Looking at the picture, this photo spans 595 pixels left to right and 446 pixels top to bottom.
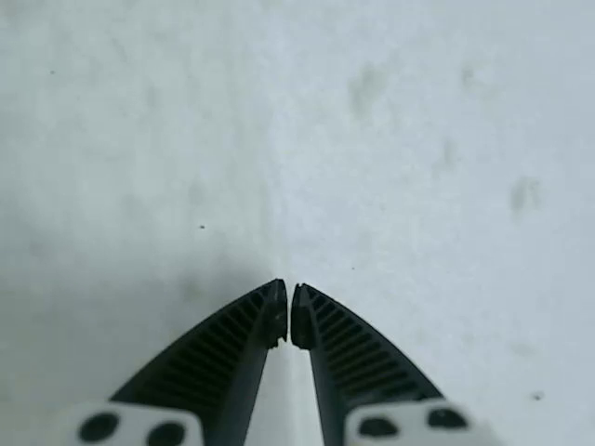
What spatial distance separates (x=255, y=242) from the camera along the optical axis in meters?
0.138

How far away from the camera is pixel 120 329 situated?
125 mm

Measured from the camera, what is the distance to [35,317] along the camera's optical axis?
0.391ft

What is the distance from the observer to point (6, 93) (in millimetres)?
120

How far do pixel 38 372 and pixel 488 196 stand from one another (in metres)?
0.163

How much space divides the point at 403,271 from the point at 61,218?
11.2 cm

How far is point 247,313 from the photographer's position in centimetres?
11.1

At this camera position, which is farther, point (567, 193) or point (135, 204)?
point (567, 193)

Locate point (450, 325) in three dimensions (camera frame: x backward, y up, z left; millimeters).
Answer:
(-156, -38, -53)

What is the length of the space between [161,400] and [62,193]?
0.073 metres

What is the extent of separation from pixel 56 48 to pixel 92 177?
0.040m

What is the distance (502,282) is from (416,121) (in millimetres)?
71

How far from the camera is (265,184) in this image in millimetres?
140

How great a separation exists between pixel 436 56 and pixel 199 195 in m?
0.105

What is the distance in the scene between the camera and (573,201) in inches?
6.94

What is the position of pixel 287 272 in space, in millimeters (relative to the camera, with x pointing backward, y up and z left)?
(-141, -17, 7)

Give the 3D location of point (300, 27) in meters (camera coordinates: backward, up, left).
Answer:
(-0.147, 0.069, 0.002)

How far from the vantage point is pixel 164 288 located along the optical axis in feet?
0.425

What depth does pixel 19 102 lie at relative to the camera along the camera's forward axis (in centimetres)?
12.1
